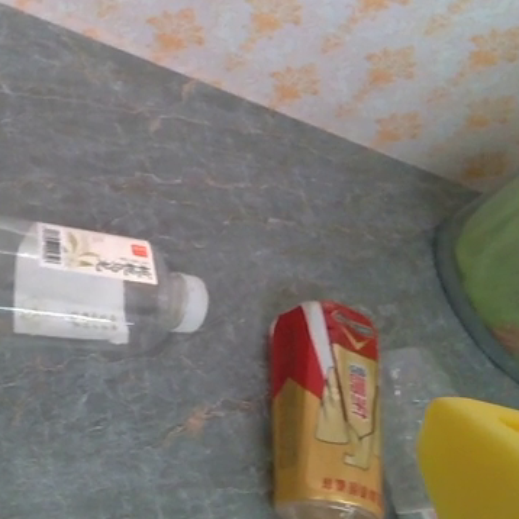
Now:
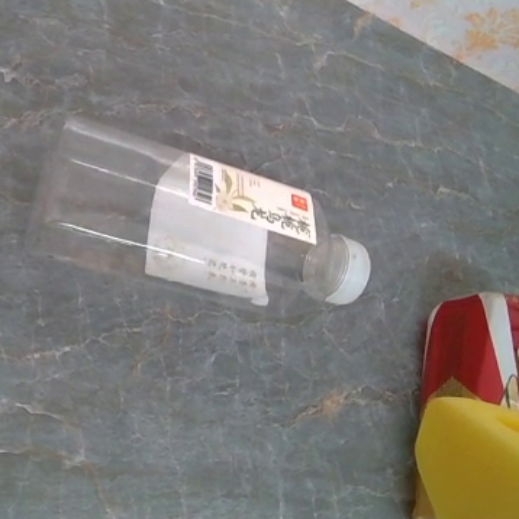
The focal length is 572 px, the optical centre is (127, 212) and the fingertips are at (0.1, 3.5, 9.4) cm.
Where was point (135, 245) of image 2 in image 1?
[2, 309]
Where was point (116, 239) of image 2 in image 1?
out of view
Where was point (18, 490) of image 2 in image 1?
out of view
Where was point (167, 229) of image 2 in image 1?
[30, 291]
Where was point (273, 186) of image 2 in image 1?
[115, 240]
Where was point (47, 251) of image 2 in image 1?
out of view
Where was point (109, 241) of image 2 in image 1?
out of view
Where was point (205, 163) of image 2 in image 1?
[52, 229]
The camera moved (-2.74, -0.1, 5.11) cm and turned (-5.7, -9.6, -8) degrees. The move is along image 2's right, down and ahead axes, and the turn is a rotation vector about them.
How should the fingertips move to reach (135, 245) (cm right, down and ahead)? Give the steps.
Match in image 1: (2, 309)
Lens distortion: small
With the camera's turn undone = (2, 309) rotated by (5.7, 9.6, 8) degrees = (92, 239)
Parallax in x = 92 − 135 = -43 px
Pixels from centre = 92 − 127 = -35 px
Depth = (focal length × move right − pixels from centre × move ahead) ÷ parallax = (572 × (-2.74) − (-35) × 5.11) ÷ (-43) = (-1567.28 − (-178.85)) ÷ (-43) = -1388.43 ÷ (-43) = 32.3 cm
Right of the camera = (x − centre x) × depth ÷ focal length = (135 − 127) × 32.3 ÷ 572 = 0.5 cm
Down from the camera = (y − centre y) × depth ÷ focal length = (245 − 212) × 32.3 ÷ 572 = 1.9 cm
Offset = (right, down, depth) − fingertips = (0.5, 1.9, 32.3) − (0.1, 3.5, 9.4) = (0.4, -1.6, 22.9) cm
Between the fingers? no
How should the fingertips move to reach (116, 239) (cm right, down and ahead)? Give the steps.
Match in image 1: out of view, so can't triangulate
Depth by eye ≈ 31.3 cm
Right of the camera = (x − centre x) × depth ÷ focal length = (116 − 127) × 31.3 ÷ 572 = -0.6 cm
Down from the camera = (y − centre y) × depth ÷ focal length = (239 − 212) × 31.3 ÷ 572 = 1.5 cm
Offset = (right, down, depth) − fingertips = (-0.6, 1.5, 31.3) − (0.1, 3.5, 9.4) = (-0.7, -2.0, 21.9) cm
Between the fingers? no
